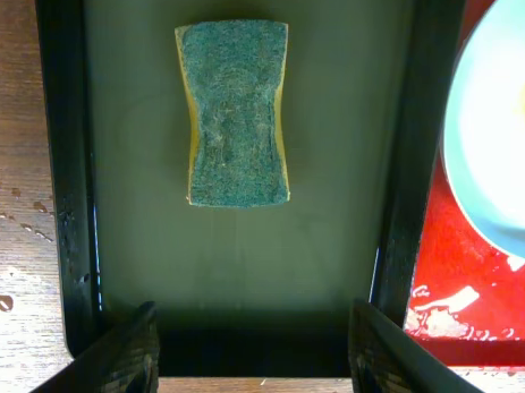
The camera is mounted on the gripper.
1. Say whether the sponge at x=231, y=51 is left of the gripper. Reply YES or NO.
YES
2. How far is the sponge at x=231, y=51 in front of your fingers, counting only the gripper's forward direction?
11.7 cm
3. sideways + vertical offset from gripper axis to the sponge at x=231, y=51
left 1.2 cm, then up 5.4 cm
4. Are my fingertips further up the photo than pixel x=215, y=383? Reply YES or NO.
YES
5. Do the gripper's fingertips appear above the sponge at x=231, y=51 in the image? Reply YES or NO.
NO
